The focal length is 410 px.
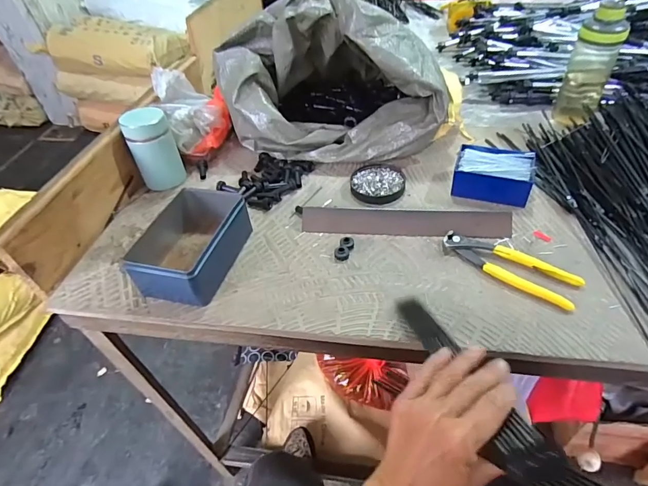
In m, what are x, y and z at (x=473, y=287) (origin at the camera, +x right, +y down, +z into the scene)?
(0.183, 0.054, 0.482)

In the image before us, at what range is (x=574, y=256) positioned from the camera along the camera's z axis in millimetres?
499

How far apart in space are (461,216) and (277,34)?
40.5 cm

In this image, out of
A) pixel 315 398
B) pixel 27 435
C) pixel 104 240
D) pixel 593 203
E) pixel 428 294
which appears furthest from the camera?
pixel 27 435

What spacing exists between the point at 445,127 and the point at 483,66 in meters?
0.37

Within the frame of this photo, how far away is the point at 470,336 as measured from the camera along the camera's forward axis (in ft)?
1.42

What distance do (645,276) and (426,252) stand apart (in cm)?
25.4

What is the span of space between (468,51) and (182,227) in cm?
80.1

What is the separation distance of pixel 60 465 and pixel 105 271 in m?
1.03

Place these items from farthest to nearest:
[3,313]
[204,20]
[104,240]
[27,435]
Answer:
1. [3,313]
2. [27,435]
3. [204,20]
4. [104,240]

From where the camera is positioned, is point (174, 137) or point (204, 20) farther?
point (204, 20)

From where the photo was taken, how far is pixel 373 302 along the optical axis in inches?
18.85

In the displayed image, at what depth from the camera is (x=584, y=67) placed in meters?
0.70

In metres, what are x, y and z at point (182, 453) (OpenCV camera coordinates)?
(-0.399, 0.598, 1.178)

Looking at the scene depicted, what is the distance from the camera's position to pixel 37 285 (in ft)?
1.74

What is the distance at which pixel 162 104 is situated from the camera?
707 millimetres

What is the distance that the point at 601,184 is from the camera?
562mm

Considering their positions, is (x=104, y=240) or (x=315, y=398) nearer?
(x=104, y=240)

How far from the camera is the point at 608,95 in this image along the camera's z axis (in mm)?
669

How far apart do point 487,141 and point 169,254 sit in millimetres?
563

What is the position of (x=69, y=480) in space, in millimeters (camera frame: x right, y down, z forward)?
(-730, 684, 1212)

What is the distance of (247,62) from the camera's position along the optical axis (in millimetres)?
652

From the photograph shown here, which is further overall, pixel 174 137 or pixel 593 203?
pixel 174 137
